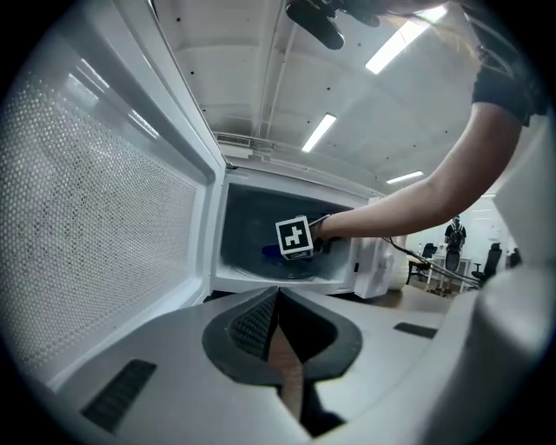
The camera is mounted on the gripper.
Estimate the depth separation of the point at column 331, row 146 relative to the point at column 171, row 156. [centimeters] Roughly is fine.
345
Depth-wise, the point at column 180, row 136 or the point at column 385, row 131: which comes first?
point at column 180, row 136
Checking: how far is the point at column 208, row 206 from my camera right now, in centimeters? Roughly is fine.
18
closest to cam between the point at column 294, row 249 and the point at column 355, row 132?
point at column 294, row 249
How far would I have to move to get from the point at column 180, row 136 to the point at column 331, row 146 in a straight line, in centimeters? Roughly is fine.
449
